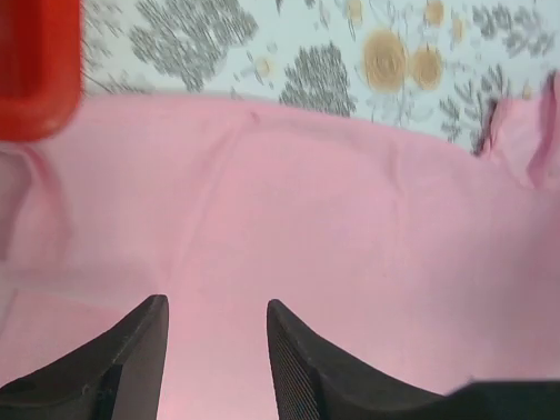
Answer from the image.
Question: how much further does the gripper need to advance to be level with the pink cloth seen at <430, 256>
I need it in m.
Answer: 0.141 m or so.

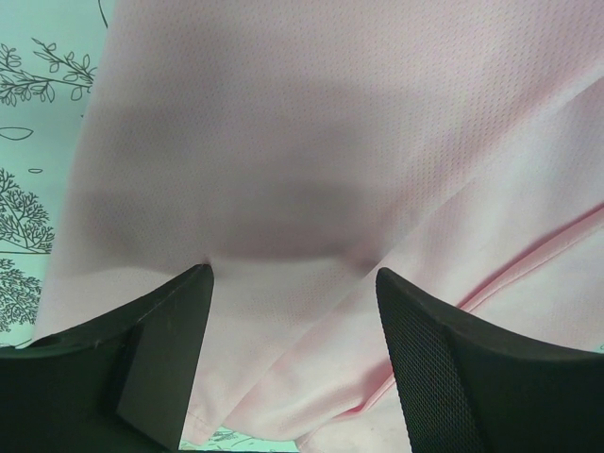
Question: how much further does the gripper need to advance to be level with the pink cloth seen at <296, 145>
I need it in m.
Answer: 0.019 m or so.

